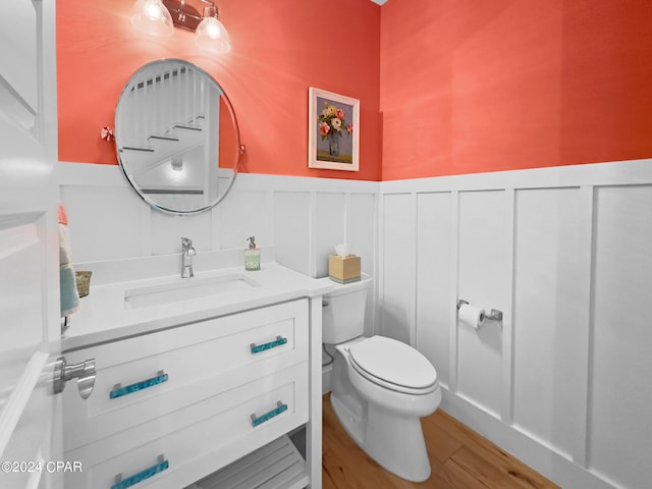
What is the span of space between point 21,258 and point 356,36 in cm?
226

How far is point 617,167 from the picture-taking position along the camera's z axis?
3.92ft

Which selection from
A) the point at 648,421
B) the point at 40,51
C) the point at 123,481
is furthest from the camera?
the point at 648,421

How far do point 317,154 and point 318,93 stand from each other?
1.17 feet

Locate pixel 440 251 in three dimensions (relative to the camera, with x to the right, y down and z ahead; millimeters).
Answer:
(673, 39, 1856)

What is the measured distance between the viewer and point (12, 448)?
0.33 m

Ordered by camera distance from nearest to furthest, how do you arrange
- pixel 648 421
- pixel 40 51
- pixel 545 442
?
1. pixel 40 51
2. pixel 648 421
3. pixel 545 442

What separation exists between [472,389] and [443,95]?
5.42 ft

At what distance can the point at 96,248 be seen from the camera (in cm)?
130

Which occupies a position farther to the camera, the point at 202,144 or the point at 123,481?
the point at 202,144

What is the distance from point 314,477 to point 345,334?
67 centimetres

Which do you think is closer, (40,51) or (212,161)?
(40,51)

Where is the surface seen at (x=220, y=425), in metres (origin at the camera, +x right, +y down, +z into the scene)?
(-0.36, 0.61, 1.07)

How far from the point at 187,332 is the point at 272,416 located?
1.54 feet

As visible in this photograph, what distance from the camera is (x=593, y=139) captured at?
1.27 meters

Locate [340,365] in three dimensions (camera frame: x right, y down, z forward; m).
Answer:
(0.09, 0.74, 1.93)

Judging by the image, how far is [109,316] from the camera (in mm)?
942

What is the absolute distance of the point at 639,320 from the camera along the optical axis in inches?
46.1

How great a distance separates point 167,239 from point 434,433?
5.59ft

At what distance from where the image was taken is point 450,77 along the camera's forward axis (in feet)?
5.79

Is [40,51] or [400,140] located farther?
[400,140]

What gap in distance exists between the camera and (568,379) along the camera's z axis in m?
1.35

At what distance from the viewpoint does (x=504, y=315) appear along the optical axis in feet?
5.11
